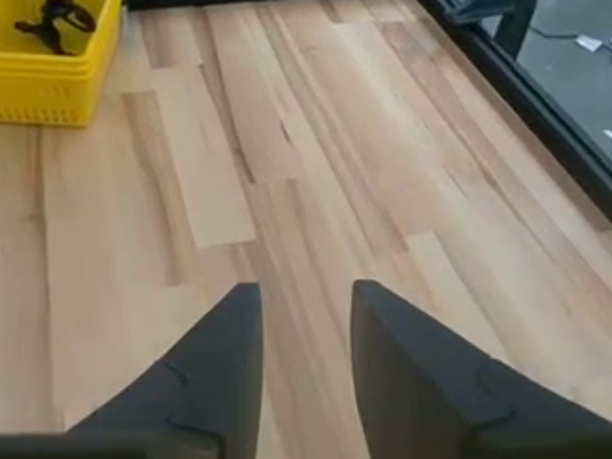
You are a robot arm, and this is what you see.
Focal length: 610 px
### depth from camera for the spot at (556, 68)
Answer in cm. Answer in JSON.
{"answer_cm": 217.5}

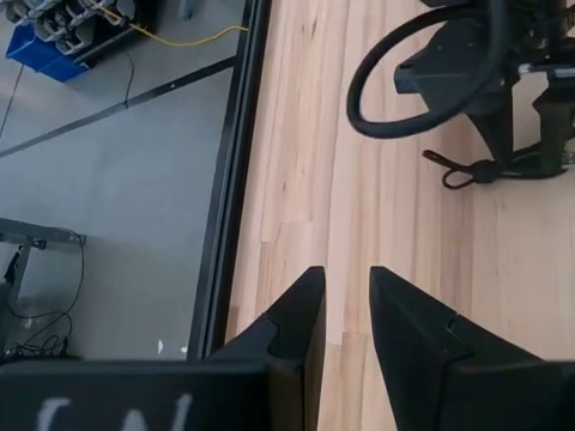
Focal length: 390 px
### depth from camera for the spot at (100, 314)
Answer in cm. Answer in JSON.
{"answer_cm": 223.7}

